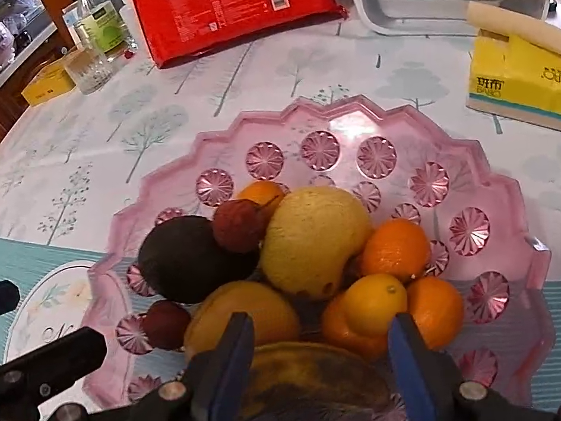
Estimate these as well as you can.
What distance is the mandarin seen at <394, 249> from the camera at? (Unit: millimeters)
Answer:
196 millimeters
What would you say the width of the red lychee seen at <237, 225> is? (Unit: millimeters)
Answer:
32 millimeters
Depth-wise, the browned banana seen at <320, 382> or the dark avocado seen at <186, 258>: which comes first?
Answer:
the browned banana
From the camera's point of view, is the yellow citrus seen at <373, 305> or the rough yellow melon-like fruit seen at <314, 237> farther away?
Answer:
the rough yellow melon-like fruit
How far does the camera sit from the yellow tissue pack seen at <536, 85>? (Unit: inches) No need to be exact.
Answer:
10 inches
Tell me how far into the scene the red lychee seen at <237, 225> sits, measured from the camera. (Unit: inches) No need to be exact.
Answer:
8 inches
